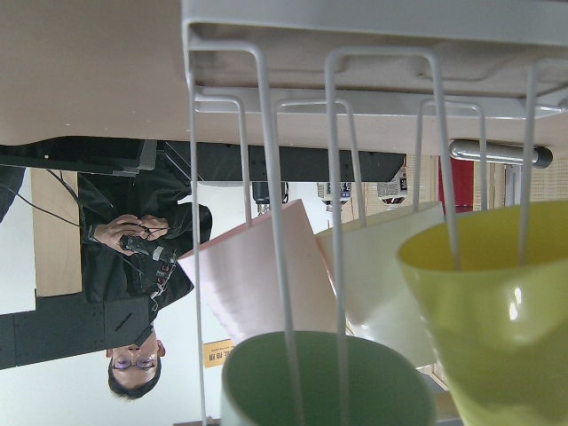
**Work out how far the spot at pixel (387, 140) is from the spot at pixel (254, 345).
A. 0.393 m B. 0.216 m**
A

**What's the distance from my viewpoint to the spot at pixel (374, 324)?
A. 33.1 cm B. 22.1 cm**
B

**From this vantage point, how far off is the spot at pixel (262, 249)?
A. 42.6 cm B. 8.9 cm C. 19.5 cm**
C

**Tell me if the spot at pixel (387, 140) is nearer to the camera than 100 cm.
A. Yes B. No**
A

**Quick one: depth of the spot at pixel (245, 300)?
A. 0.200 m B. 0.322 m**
A

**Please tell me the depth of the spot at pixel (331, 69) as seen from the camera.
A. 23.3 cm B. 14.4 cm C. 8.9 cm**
B

